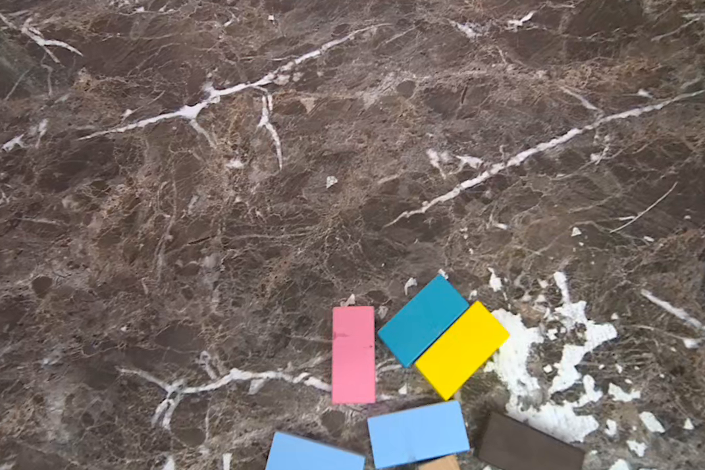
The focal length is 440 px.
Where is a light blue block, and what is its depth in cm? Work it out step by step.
Pixel: (413, 436)
Endpoints: (371, 443), (464, 425)
Apparent size = sqrt((464 - 371)**2 + (443 - 425)**2) = 95 px
Actual size ~ 6.0 cm
Depth = focal length * actual size / apparent size = 440 * 6.0 / 95 = 27.8 cm
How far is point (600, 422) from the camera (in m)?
0.29
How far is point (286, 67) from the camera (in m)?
0.40
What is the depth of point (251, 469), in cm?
29.4
